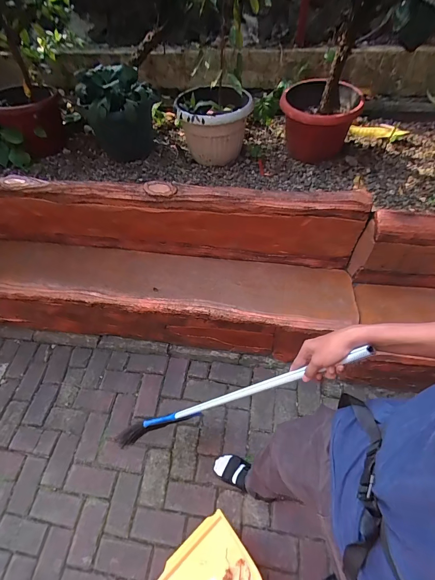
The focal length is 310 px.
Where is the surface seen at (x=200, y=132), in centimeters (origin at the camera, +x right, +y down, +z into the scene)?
(-8.6, -78.3, 153.3)

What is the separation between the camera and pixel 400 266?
1.368m

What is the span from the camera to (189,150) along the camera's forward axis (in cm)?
173.5

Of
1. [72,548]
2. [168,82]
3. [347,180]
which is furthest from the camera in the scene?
[168,82]

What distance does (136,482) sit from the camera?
1306 millimetres

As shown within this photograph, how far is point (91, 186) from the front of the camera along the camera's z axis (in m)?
1.431

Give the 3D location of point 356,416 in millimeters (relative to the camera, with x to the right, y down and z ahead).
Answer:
(211, 192, 467)

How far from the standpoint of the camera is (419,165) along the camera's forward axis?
158.7cm

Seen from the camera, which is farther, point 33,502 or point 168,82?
point 168,82

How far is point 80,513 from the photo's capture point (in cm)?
125.2

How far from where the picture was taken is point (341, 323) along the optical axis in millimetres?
1340

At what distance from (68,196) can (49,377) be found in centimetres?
94.2

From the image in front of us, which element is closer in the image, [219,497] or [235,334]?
[219,497]

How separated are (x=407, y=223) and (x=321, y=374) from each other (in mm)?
961

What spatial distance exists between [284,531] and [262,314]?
0.846 meters

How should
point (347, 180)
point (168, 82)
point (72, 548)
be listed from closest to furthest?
1. point (72, 548)
2. point (347, 180)
3. point (168, 82)

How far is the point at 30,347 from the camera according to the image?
1.744 m

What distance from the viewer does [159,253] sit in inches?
65.50

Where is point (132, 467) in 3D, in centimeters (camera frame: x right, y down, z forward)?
(-36.8, 77.2, 134.0)

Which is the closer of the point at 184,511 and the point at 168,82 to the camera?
the point at 184,511

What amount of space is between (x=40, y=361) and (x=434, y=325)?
5.981ft

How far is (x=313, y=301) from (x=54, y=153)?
1.678 metres

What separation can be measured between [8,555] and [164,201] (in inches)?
61.10
